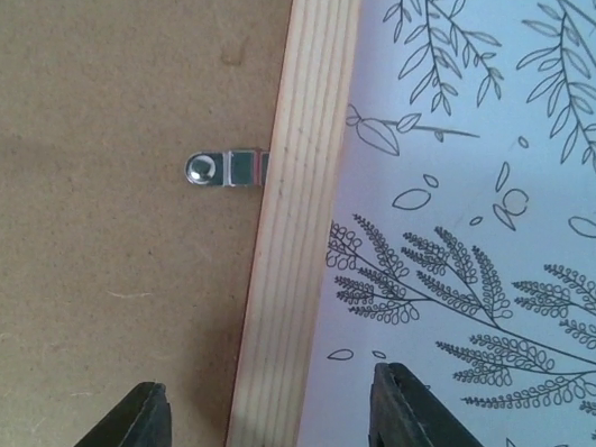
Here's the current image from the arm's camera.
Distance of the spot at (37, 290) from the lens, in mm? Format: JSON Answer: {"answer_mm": 107}
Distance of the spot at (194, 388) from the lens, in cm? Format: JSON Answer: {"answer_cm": 10.7}
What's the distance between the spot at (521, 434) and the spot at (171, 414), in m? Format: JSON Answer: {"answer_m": 0.080}
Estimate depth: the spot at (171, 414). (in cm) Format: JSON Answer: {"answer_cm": 9.7}
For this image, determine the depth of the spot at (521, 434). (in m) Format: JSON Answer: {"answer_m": 0.116}
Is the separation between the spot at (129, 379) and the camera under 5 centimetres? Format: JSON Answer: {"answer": false}
